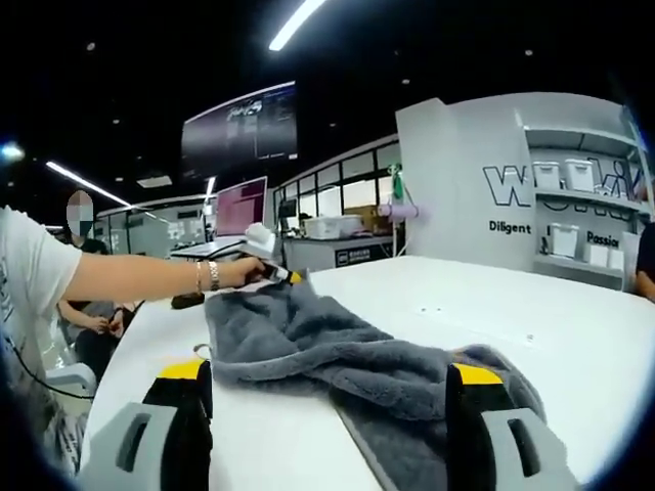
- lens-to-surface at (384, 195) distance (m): 3.7
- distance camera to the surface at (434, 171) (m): 2.3
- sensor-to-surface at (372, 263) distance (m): 0.9
